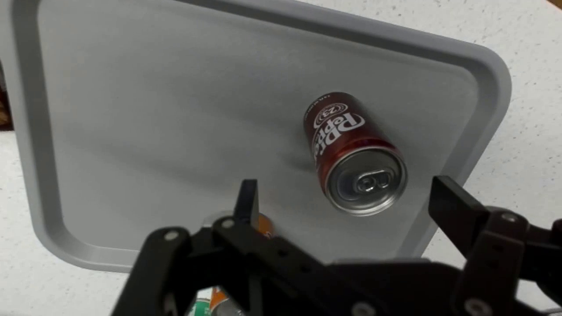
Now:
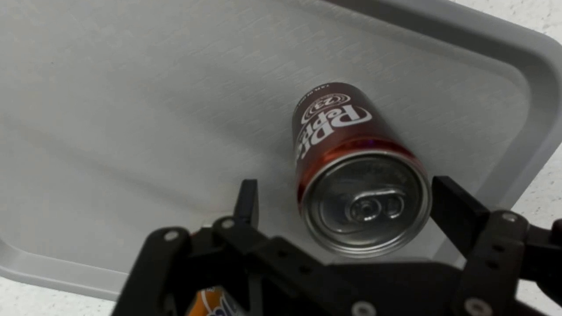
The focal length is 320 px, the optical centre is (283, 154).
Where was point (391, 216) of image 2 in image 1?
[383, 186]
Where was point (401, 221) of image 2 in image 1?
[390, 189]
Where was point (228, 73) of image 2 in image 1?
[252, 92]
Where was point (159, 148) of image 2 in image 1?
[201, 153]
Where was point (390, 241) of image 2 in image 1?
[383, 203]
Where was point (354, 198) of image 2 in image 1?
[358, 177]
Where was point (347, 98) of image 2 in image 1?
[346, 107]
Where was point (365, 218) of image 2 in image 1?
[366, 190]
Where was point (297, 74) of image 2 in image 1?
[304, 88]
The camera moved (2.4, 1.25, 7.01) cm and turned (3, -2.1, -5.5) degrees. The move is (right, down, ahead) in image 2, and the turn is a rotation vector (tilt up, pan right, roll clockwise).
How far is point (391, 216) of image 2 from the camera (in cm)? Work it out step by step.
Match in image 1: (383, 186)
Lens distortion: small
With the camera's turn undone = (383, 186) rotated by (-3, 2.1, 5.5) degrees = (392, 214)
Shift in y = 214 − 216 = -2 px, too small to triangulate
Depth ≈ 13.6 cm
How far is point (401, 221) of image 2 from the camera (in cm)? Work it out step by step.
Match in image 1: (390, 189)
Lens distortion: small
With the camera's turn undone = (390, 189) rotated by (-3, 2.1, 5.5) degrees = (399, 218)
Shift in y = 218 − 221 = -3 px, too small to triangulate
Depth ≈ 13.7 cm
